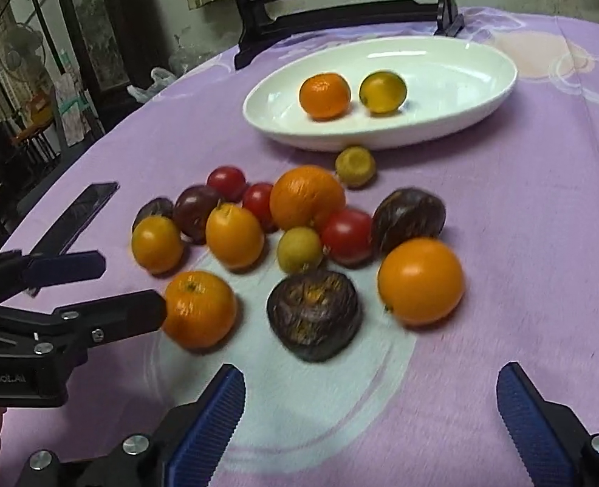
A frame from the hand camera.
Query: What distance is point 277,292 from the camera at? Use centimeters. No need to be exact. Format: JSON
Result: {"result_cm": 18}
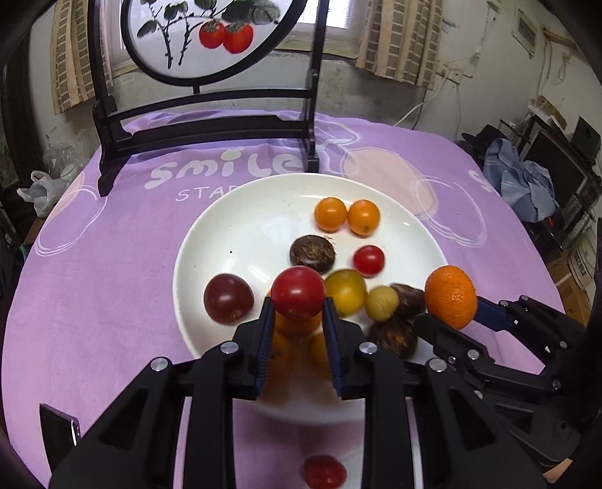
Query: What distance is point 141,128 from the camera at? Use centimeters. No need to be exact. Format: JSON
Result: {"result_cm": 37}
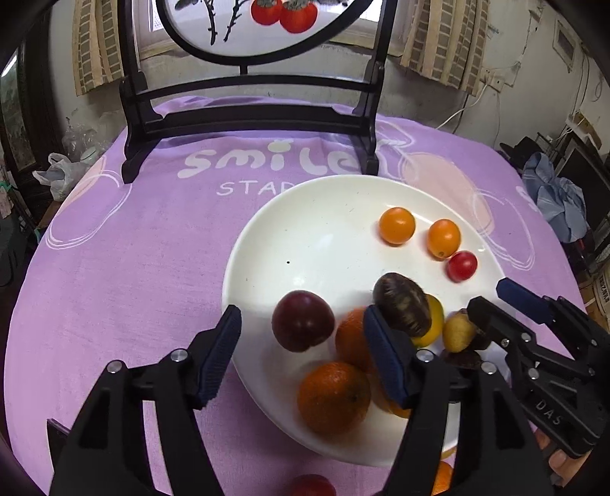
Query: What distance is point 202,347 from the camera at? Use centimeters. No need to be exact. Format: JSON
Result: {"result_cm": 8}
